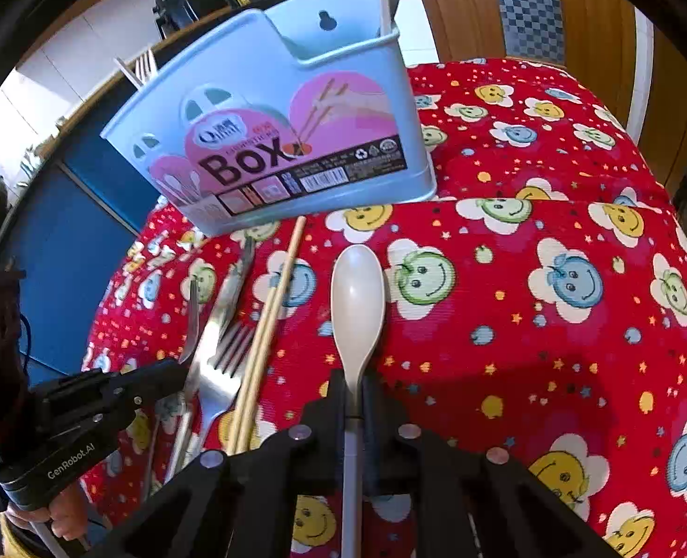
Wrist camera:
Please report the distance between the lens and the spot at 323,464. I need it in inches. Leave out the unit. 2.6
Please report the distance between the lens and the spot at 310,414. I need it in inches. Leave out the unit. 3.4
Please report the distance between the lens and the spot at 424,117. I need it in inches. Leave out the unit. 8.8
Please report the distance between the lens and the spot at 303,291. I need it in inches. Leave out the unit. 6.2
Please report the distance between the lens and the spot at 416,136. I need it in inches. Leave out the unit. 5.5
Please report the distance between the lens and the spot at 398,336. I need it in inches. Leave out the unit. 4.9
